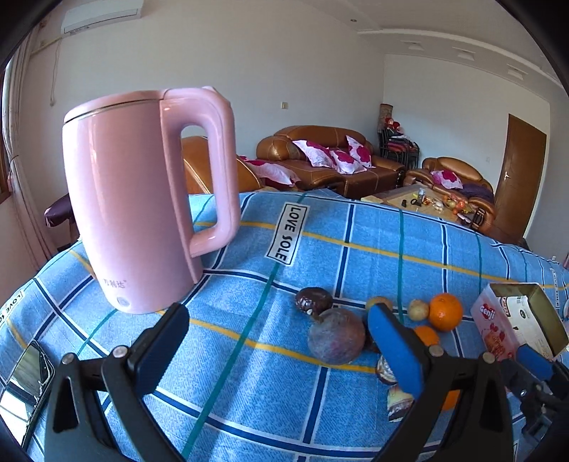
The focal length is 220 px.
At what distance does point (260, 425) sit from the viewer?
114 mm

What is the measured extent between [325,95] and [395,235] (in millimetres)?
3096

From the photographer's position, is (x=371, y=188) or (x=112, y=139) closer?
(x=112, y=139)

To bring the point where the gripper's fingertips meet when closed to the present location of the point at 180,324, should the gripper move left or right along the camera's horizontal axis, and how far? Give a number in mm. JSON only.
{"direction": "left", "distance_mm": 46}

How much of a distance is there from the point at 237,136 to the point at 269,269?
2221 mm

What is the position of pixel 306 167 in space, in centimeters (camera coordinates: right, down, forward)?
(26.4, -70.1, 192.0)

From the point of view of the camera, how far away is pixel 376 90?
120.57 inches

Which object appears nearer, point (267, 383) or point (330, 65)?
point (267, 383)

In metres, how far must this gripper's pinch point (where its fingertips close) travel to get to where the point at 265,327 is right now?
0.08

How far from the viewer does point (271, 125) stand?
2279mm

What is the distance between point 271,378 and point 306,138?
256.4 centimetres

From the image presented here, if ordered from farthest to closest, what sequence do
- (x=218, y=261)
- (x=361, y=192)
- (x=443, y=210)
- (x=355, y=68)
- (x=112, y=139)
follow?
1. (x=355, y=68)
2. (x=361, y=192)
3. (x=443, y=210)
4. (x=218, y=261)
5. (x=112, y=139)

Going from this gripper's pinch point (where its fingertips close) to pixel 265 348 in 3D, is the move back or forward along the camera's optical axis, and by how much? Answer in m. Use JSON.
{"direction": "forward", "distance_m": 0.043}

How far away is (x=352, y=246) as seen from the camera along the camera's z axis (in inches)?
10.68

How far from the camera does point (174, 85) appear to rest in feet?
4.66

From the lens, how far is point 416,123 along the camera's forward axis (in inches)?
117.81

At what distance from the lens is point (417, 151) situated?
10.250 feet

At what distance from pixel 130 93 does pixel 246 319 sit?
224 mm

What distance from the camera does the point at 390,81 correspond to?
298.4 cm

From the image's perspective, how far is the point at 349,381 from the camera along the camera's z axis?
148 millimetres

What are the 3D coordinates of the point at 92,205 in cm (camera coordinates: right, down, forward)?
(-15.2, -3.1, 12.9)

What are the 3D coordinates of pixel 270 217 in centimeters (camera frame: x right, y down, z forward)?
(-1.1, -3.5, 29.8)

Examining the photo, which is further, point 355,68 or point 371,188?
point 355,68

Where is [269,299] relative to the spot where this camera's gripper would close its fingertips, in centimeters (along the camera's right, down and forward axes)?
(-0.9, 2.5, 9.3)

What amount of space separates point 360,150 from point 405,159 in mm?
1094

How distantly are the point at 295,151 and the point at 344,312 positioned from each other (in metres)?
2.22

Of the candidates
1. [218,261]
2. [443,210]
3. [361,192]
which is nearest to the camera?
[218,261]
